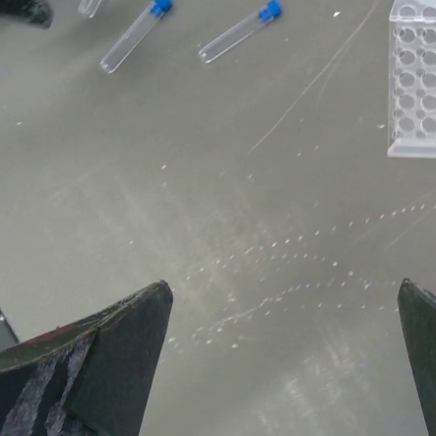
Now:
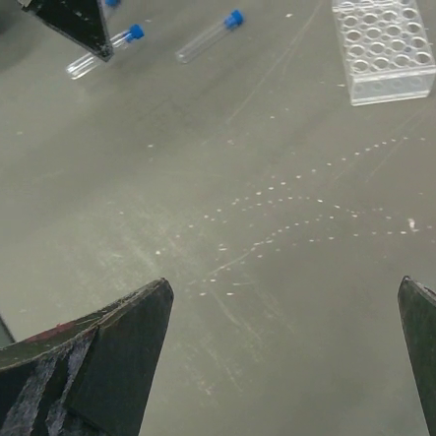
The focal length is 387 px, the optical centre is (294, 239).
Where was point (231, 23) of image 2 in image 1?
[266, 16]
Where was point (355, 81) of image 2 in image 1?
[397, 141]
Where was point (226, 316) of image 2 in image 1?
[229, 366]
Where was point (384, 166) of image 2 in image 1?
[407, 236]
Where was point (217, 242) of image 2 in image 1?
[226, 291]
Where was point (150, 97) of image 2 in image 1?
[165, 103]
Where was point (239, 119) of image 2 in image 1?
[263, 151]
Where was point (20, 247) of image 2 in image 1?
[27, 262]
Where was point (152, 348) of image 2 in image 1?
on the gripper
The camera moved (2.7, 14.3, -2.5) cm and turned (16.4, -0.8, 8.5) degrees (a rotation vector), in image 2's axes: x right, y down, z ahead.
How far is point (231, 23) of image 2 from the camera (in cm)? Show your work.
In image 1: (266, 16)
Lens distortion: small
Corrected for the turn = (266, 16) rotated by (-16.4, 0.8, -8.5) degrees = (253, 151)
Disparity in y = 151 - 23 = 128 px
Pixels from centre = 151 - 239 = -88 px
Depth = (focal length * move down - pixels from centre * move ahead) / disparity = (387 * 14.3 - (-88) * (-2.5)) / 128 = (5534.1 - 220) / 128 = 5314.1 / 128 = 41.5 cm
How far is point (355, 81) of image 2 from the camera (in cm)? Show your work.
In image 1: (397, 141)
Lens distortion: small
Corrected for the turn = (397, 141) rotated by (-16.4, 0.8, -8.5) degrees = (392, 239)
Disparity in y = 239 - 81 = 158 px
Pixels from centre = 239 - 239 = 0 px
Depth = (focal length * move down - pixels from centre * move ahead) / disparity = (387 * 14.3 - 0 * (-2.5)) / 158 = (5534.1 - 0) / 158 = 5534.1 / 158 = 35.0 cm
